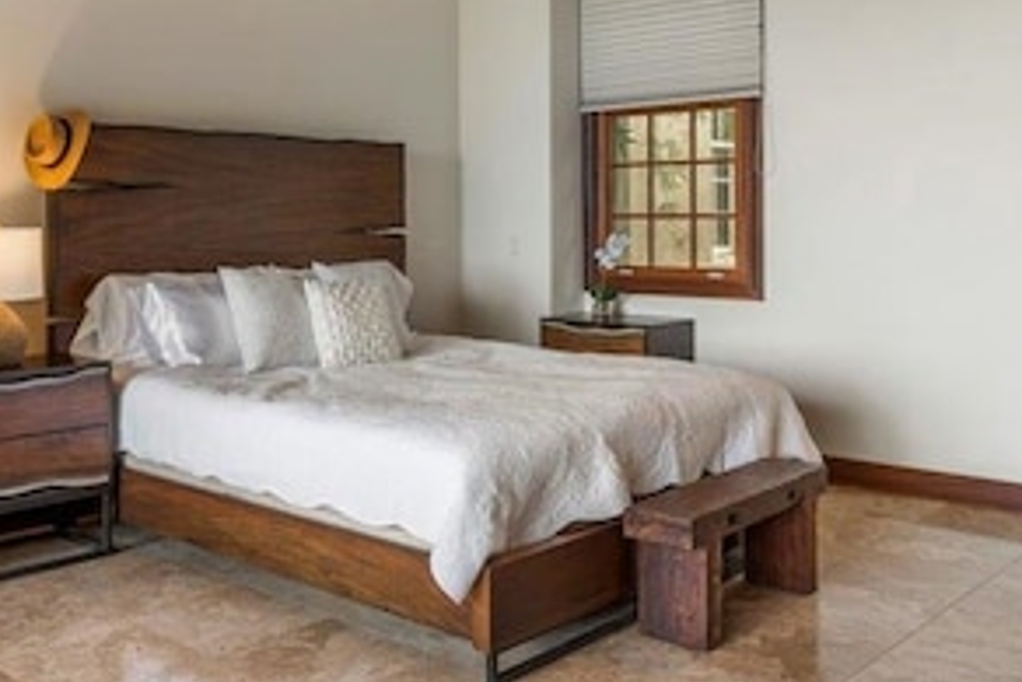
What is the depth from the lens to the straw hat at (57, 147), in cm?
457.0
